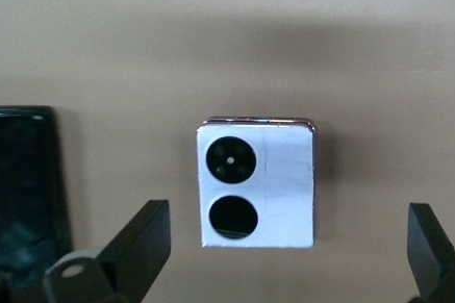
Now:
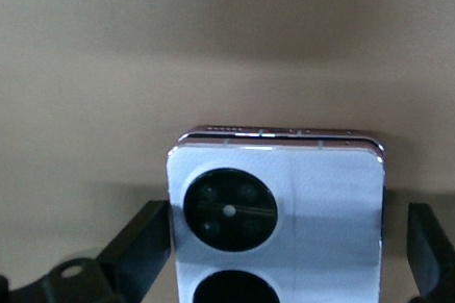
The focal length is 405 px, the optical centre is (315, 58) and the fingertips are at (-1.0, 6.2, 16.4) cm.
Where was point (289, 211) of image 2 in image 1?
[262, 160]
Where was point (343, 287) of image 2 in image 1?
[293, 205]
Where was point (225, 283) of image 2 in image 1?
[227, 203]
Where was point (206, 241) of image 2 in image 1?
[217, 178]
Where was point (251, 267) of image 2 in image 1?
[241, 193]
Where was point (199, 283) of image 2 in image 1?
[212, 204]
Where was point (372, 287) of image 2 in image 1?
[308, 205]
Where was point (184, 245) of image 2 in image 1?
[206, 180]
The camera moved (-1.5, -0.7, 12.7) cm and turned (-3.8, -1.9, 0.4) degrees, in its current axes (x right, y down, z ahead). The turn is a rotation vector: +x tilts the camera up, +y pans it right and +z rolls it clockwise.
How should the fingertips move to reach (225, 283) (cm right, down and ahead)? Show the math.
Same point in image 1: (227, 203)
Lens distortion: small
With the camera's turn undone = (227, 203) rotated by (3.8, 1.9, -0.4) degrees = (244, 173)
Shift in y = 173 - 283 = -110 px
Pixels from centre = 173 - 58 = 115 px
Depth = (focal length * move down - pixels from centre * move ahead) / shift = (405 * (-0.7) - 115 * 12.7) / (-110) = (-283.5 - 1460.5) / (-110) = -1744 / (-110) = 15.9 cm
Right of the camera: about -3.6 cm
Down from the camera: about 9.0 cm
Offset = (right, down, depth) - fingertips = (-3.6, 9.0, 15.9) - (-1.0, 6.2, 16.4) = (-2.6, 2.8, -0.5) cm
If I closed now, would that point be between the fingertips? no
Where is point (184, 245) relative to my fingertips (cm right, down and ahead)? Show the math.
Same point in image 1: (206, 180)
Lens distortion: small
With the camera's turn undone = (206, 180) rotated by (3.8, 1.9, -0.4) degrees = (223, 151)
Shift in y = 151 - 245 = -94 px
Pixels from centre = 151 - 58 = 93 px
Depth = (focal length * move down - pixels from centre * move ahead) / shift = (405 * (-0.7) - 93 * 12.7) / (-94) = (-283.5 - 1181.1) / (-94) = -1464.6 / (-94) = 15.6 cm
Right of the camera = (x - centre x) * depth / focal length = (184 - 315) * 15.6 / 405 = -5.0 cm
Down from the camera = (y - centre y) * depth / focal length = (245 - 58) * 15.6 / 405 = 7.2 cm
Offset = (right, down, depth) - fingertips = (-5.0, 7.2, 15.6) - (-1.0, 6.2, 16.4) = (-4.0, 1.0, -0.8) cm
If I closed now, would that point be between the fingertips? maybe
